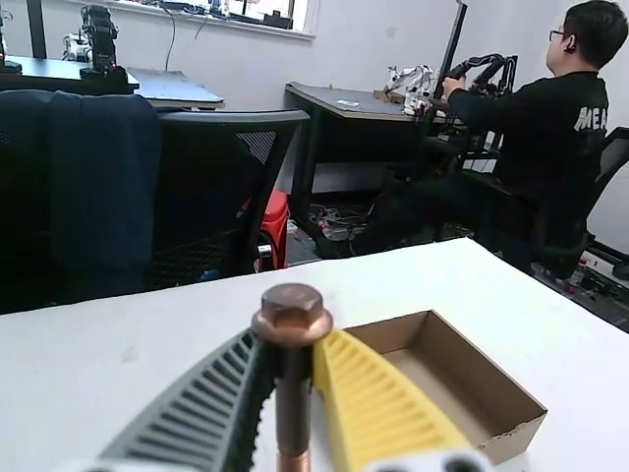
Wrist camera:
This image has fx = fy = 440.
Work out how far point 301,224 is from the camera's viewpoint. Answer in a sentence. Point 301,224 sits about 2496mm away.
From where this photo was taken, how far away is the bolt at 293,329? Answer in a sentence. It's about 117mm away.
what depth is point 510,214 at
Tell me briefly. 1620mm, roughly.
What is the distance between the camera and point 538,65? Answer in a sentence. I'd say 2670mm.
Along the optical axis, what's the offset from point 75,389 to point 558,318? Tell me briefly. 312mm behind.
